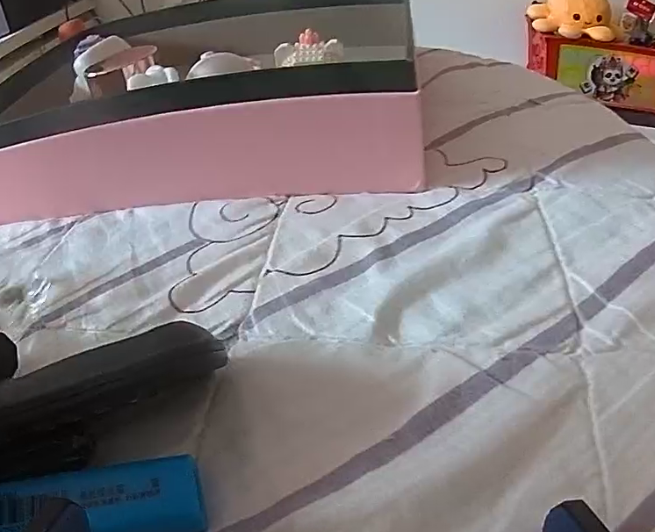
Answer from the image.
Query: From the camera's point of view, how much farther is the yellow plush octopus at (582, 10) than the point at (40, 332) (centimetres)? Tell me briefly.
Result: 78cm more distance.
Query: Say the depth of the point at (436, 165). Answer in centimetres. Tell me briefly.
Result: Roughly 25cm from the viewpoint.
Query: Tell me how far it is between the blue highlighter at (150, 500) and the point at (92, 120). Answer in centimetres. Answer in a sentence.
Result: I get 18cm.
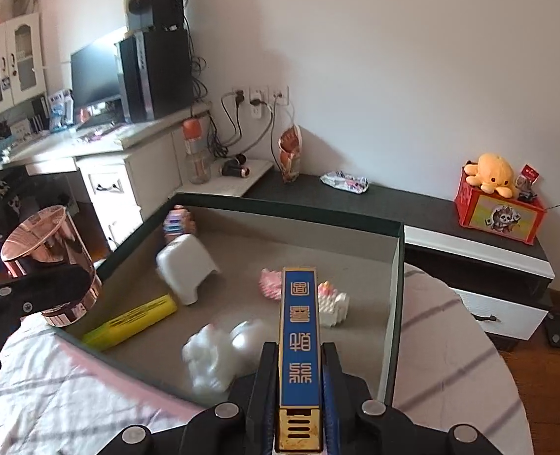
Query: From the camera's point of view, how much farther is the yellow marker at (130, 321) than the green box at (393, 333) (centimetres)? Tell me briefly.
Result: 6cm more distance.
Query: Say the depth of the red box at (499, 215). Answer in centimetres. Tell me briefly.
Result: Roughly 88cm from the viewpoint.
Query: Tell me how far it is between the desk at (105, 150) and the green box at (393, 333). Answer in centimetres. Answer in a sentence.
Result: I get 106cm.
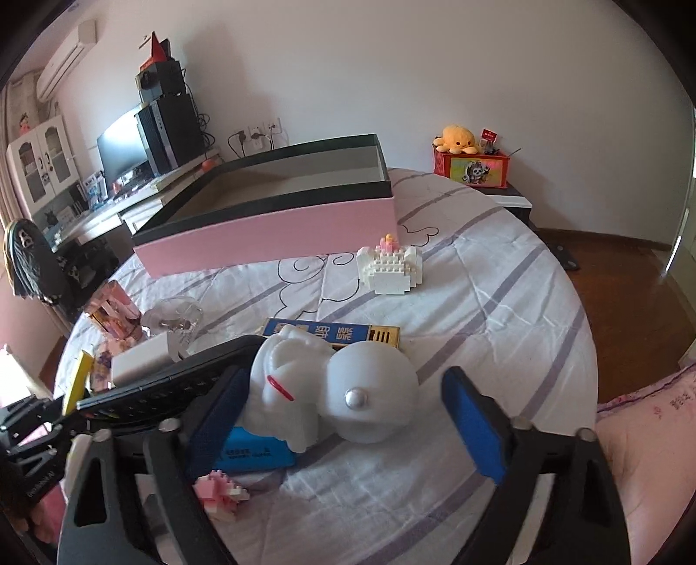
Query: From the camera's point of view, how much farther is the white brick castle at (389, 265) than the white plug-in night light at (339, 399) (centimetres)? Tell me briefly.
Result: 7cm more distance.
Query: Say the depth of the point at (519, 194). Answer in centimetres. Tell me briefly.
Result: Roughly 95cm from the viewpoint.
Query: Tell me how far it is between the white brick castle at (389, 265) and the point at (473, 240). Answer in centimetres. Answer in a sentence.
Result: I get 10cm.
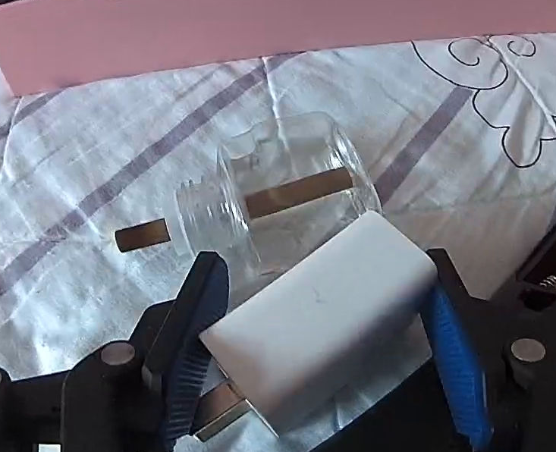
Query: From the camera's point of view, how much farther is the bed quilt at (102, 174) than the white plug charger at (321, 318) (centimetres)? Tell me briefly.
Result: 6cm more distance.
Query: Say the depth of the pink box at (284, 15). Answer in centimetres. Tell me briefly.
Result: Roughly 17cm from the viewpoint.
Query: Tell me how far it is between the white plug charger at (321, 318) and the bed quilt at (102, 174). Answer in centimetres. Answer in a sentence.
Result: I get 10cm.
